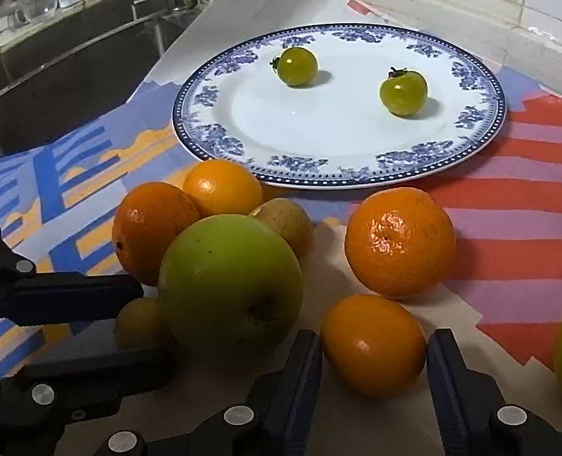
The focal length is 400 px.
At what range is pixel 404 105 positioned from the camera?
0.216 m

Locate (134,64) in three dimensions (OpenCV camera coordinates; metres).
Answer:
(-0.250, -0.258, 0.578)

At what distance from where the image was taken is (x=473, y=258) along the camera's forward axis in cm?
15.4

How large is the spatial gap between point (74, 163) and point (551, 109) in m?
0.329

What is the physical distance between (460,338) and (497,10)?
0.258 meters

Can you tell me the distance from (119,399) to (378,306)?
0.087 metres

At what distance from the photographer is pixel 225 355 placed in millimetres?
121

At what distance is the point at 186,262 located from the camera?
11.7 cm

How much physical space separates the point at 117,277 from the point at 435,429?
0.419ft

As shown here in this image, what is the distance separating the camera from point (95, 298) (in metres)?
0.136

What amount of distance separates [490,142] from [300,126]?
0.113 m

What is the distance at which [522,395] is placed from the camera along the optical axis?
112 mm

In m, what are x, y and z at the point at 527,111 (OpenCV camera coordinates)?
(0.159, -0.079, 0.219)

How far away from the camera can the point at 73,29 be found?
792 mm

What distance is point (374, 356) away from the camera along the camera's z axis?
0.357 ft

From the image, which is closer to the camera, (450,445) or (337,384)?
(450,445)

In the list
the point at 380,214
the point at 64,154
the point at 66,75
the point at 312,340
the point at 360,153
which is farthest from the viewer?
the point at 66,75

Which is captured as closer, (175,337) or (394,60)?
(175,337)

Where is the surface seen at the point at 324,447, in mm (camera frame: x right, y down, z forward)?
(11, 71, 115)

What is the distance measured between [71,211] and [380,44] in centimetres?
26.0

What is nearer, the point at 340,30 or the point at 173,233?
the point at 173,233

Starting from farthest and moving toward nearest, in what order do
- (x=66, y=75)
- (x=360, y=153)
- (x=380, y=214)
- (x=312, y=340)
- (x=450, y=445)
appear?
(x=66, y=75) > (x=360, y=153) > (x=380, y=214) > (x=312, y=340) > (x=450, y=445)

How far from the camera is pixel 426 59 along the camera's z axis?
0.889ft
